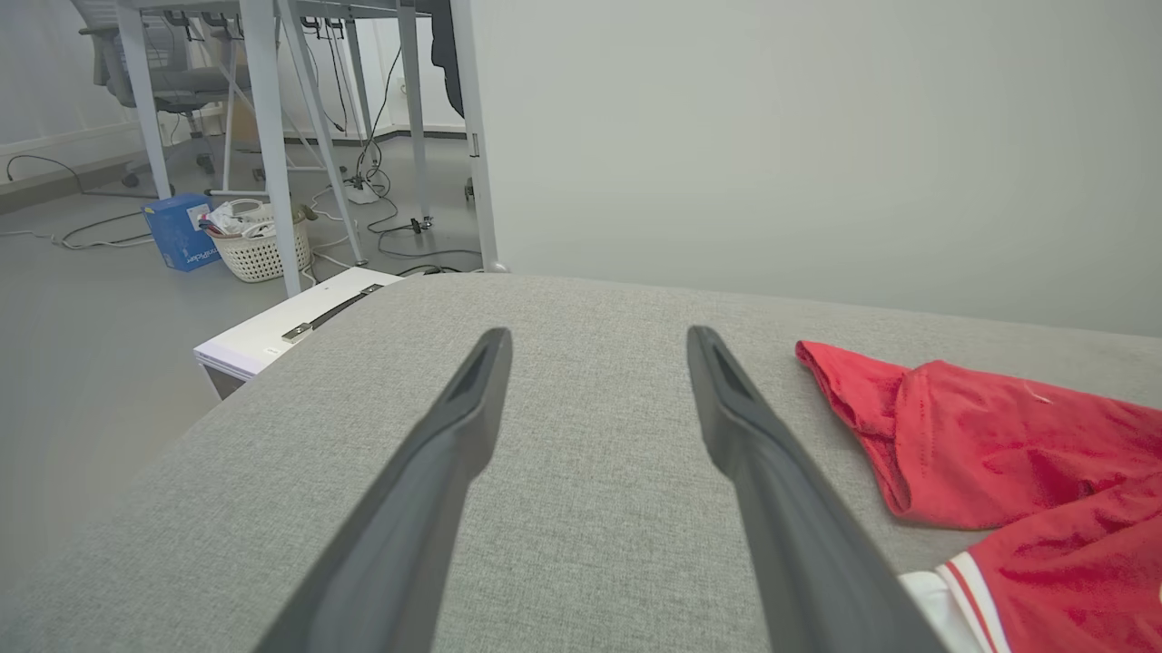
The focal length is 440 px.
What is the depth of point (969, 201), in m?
0.529
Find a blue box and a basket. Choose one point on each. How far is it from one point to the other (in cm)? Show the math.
Blue box: at (177, 231), depth ~ 125.1 cm
Basket: at (249, 248), depth ~ 119.3 cm
Gap in the image plane ~ 27.6 cm
Depth gap = 125.1 - 119.3 = 5.8 cm
Distance = sqrt(gap in the image plane**2 + depth gap**2) = sqrt(27.6**2 + 5.8**2) = 28.2 cm
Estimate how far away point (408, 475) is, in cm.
6.7
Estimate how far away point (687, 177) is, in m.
0.608
